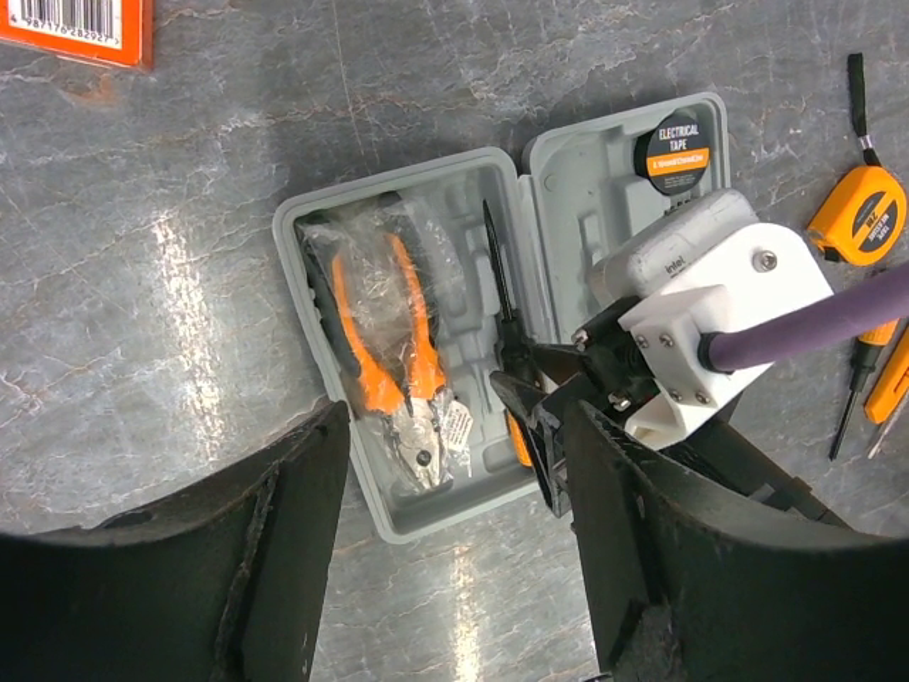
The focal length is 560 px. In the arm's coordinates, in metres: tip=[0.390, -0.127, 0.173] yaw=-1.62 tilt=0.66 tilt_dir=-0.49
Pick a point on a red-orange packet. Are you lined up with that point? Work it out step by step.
Red-orange packet: at (87, 27)
Where the gripper would land if it went straight down: (371, 311)
Gap right in the picture ≈ -0.102 m
Gap up in the picture ≈ 0.118 m
Picture right, in the arm's axes = (cos(yaw), sin(yaw)) = (cos(-1.62), sin(-1.62)) = (-0.049, -0.999)
Picture up, in the arm's axes = (-sin(yaw), cos(yaw)) = (0.999, -0.049)
Move = gap right × picture right + gap up × picture up = -0.102 × (-0.049, -0.999) + 0.118 × (0.999, -0.049) = (0.123, 0.096) m
Target = tip + move = (0.390, -0.127) + (0.123, 0.096) = (0.513, -0.031) m
Distance to move = √(0.123² + 0.096²) = 0.156 m
Lined up (within 0.02 m)? 0.156 ≥ 0.02, so no
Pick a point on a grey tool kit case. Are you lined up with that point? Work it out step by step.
Grey tool kit case: at (306, 233)
Where the gripper would land if it went straight down: (371, 311)
Gap right in the picture ≈ -0.028 m
Gap up in the picture ≈ 0.039 m
Picture right, in the arm's axes = (cos(yaw), sin(yaw)) = (cos(-1.62), sin(-1.62)) = (-0.049, -0.999)
Picture up, in the arm's axes = (-sin(yaw), cos(yaw)) = (0.999, -0.049)
Move = gap right × picture right + gap up × picture up = -0.028 × (-0.049, -0.999) + 0.039 × (0.999, -0.049) = (0.040, 0.026) m
Target = tip + move = (0.390, -0.127) + (0.040, 0.026) = (0.430, -0.101) m
Distance to move = √(0.040² + 0.026²) = 0.048 m
Lined up (within 0.02 m)? 0.048 ≥ 0.02, so no
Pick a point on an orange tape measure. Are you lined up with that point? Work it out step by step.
Orange tape measure: at (859, 212)
Where the gripper would land if it went straight down: (371, 311)
Gap right in the picture ≈ 0.324 m
Gap up in the picture ≈ 0.043 m
Picture right, in the arm's axes = (cos(yaw), sin(yaw)) = (cos(-1.62), sin(-1.62)) = (-0.049, -0.999)
Picture up, in the arm's axes = (-sin(yaw), cos(yaw)) = (0.999, -0.049)
Move = gap right × picture right + gap up × picture up = 0.324 × (-0.049, -0.999) + 0.043 × (0.999, -0.049) = (0.027, -0.326) m
Target = tip + move = (0.390, -0.127) + (0.027, -0.326) = (0.417, -0.453) m
Distance to move = √(0.027² + (-0.326)²) = 0.327 m
Lined up (within 0.02 m)? 0.327 ≥ 0.02, so no
